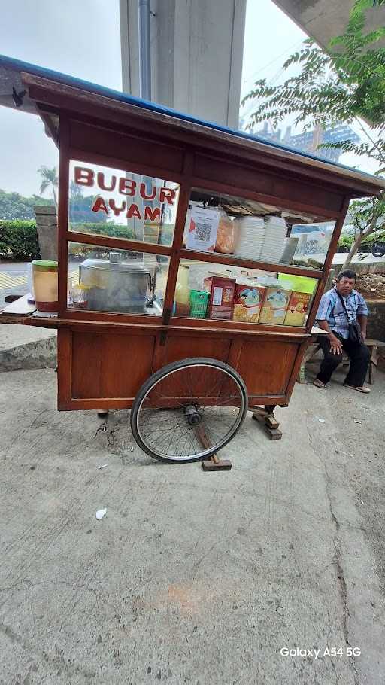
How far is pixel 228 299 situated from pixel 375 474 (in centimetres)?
196

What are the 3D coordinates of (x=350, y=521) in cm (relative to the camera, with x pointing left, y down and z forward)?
(-109, 123, 205)

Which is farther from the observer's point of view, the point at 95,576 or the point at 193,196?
the point at 193,196

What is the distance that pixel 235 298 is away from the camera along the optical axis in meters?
2.17

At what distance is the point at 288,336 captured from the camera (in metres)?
2.34

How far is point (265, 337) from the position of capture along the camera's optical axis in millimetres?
2307

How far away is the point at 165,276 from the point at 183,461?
139 centimetres

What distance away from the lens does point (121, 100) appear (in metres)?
1.45

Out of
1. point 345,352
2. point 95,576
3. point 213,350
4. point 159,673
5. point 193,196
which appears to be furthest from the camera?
point 345,352

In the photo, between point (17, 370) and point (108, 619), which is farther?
point (17, 370)

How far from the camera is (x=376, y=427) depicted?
3213 millimetres

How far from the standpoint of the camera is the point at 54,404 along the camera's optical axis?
2807 millimetres

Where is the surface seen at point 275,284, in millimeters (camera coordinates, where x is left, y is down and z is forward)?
(-640, -449, 2295)

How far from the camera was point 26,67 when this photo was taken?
131 cm

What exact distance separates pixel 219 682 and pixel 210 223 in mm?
2255

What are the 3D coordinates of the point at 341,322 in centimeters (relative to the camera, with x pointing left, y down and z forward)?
(-198, -26, 396)

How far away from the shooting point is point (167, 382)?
7.46 ft

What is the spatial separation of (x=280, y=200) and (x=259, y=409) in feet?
6.09

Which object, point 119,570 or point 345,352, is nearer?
point 119,570

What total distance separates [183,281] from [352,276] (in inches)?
106

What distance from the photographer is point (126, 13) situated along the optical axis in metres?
5.05

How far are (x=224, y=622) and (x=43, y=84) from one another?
2578 millimetres

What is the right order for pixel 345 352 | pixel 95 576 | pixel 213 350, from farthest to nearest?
pixel 345 352 → pixel 213 350 → pixel 95 576
